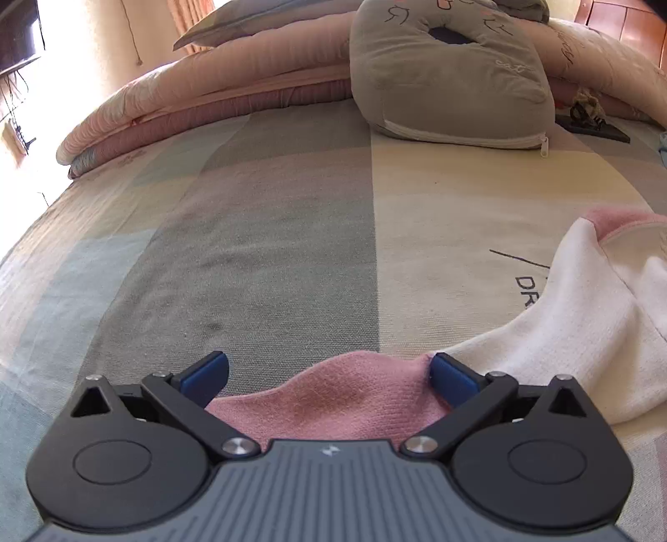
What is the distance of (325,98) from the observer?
0.553 m

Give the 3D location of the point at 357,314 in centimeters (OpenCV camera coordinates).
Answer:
(1.7, 2.0, 18.9)

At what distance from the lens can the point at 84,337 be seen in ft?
0.709

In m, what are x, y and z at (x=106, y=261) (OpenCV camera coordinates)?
(-0.263, -0.024, 0.295)

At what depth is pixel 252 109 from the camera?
0.581 metres

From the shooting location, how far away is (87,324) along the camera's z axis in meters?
0.227

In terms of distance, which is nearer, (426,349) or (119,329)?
(426,349)

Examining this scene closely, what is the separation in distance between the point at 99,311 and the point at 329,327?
0.226 meters

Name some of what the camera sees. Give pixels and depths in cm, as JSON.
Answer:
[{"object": "rolled quilt", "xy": [200, 104], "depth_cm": 57.2}]

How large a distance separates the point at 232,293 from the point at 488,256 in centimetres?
19.0

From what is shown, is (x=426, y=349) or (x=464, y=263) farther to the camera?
(x=464, y=263)

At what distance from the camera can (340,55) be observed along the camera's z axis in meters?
0.466

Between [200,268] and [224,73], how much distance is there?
19.56 inches

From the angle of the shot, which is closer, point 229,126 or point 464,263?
point 464,263

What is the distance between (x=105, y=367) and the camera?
0.623 ft

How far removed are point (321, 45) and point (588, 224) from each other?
52.5 cm

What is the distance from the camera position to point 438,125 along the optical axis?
32.6cm

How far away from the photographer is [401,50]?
0.329 metres
